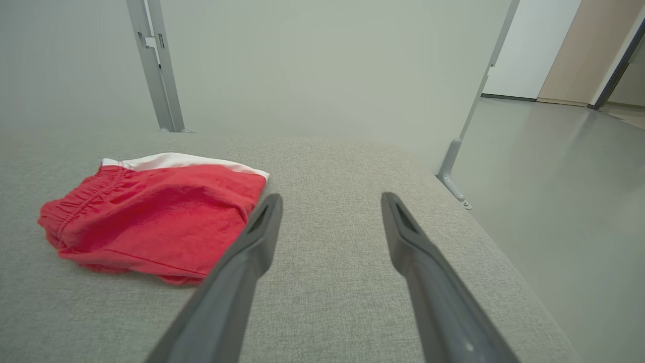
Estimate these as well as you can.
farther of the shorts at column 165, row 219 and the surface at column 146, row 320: The shorts at column 165, row 219
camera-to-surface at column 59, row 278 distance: 0.194 m
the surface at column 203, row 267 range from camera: 0.198 m
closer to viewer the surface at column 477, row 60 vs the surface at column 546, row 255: The surface at column 477, row 60
